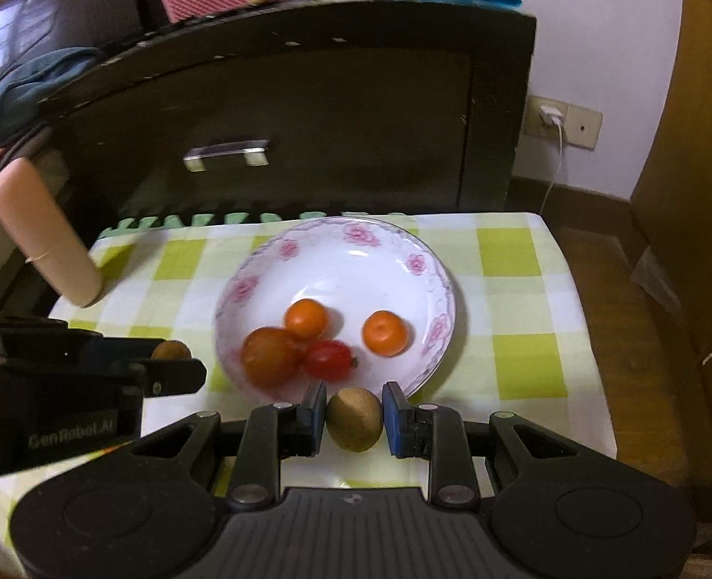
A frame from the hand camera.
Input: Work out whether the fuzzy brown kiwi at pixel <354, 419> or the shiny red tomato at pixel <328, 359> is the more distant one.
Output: The shiny red tomato is further.
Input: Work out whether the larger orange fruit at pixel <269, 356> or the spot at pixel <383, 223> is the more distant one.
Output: The spot at pixel <383, 223> is further.
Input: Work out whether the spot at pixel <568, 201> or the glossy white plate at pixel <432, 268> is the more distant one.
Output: The spot at pixel <568, 201> is further.
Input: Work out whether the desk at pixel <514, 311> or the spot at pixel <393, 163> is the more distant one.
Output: The spot at pixel <393, 163> is further.
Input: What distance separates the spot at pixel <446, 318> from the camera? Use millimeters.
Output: The camera is 238 mm from the spot at pixel <446, 318>.
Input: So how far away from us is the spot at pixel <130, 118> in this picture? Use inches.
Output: Close to 11.4 in.
